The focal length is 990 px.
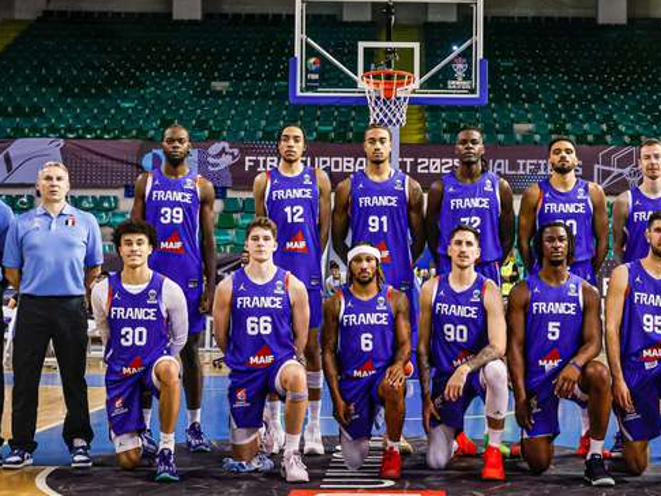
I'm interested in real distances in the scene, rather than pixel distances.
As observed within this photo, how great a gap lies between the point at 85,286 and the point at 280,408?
1543 millimetres

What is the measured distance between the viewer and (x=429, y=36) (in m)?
23.8

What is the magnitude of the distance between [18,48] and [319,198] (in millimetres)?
21667

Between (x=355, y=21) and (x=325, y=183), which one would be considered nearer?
(x=325, y=183)

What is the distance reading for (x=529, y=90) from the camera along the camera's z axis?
23037mm

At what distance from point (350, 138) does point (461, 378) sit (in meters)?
14.5

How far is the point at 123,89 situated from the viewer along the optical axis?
23.9 metres

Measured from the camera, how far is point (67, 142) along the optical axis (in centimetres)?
1800

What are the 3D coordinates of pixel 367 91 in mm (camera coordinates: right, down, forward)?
(430, -1821, 11533)

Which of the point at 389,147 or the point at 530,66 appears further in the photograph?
the point at 530,66

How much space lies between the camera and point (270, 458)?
20.7 ft

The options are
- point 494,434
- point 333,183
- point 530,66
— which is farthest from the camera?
point 530,66

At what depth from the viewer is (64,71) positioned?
2500cm

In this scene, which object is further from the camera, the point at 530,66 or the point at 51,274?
the point at 530,66

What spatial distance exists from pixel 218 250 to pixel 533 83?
10.1 metres

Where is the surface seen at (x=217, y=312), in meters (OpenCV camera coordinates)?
(-0.67, 0.39, 6.06)

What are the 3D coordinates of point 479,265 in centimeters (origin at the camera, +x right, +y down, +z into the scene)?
(101, 12, 671)

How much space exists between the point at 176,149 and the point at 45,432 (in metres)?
2.72

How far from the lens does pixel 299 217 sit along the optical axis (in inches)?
272

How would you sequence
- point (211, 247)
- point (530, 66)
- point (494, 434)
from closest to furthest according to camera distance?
point (494, 434), point (211, 247), point (530, 66)

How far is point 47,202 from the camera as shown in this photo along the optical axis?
21.0 ft

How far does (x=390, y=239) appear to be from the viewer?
271 inches

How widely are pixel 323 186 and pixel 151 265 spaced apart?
1278 millimetres
